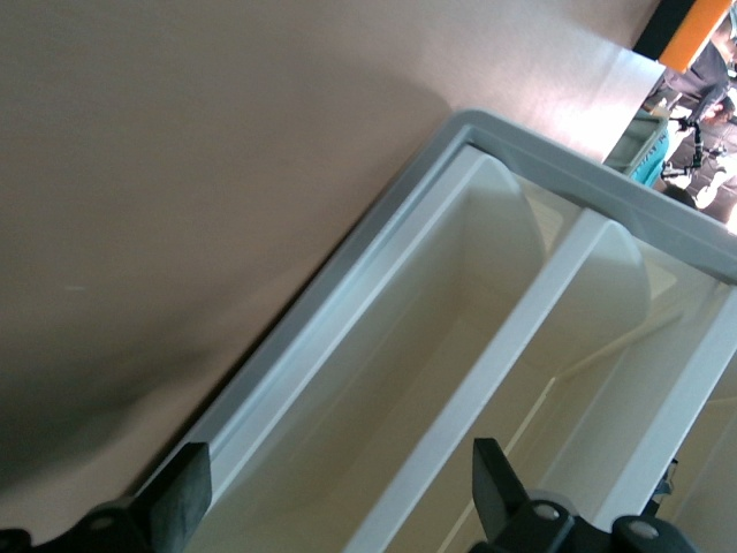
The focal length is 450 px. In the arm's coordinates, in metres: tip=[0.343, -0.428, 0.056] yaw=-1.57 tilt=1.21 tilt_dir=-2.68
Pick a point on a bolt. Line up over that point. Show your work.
Bolt: at (640, 529)
Where the gripper would land: (227, 345)
Error right in the picture ≈ 0.025 m
Error up in the picture ≈ 0.065 m, after correcting for the viewing angle (in raw pixels, the point is below the landing spot)
Picture right, in the arm's axes = (cos(yaw), sin(yaw)) = (cos(-1.57), sin(-1.57)) = (0.001, -1.000)
Picture up, in the arm's axes = (-sin(yaw), cos(yaw)) = (1.000, 0.001)
Move = error right × picture right + error up × picture up = 0.025 × (0.001, -1.000) + 0.065 × (1.000, 0.001) = (0.065, -0.025) m
New position = tip + move = (0.343, -0.428) + (0.065, -0.025) = (0.408, -0.453) m
Length of the move = √(0.065² + (-0.025)²) = 0.070 m
Already lined up (within 0.02 m)? 0.070 ≥ 0.02, so no
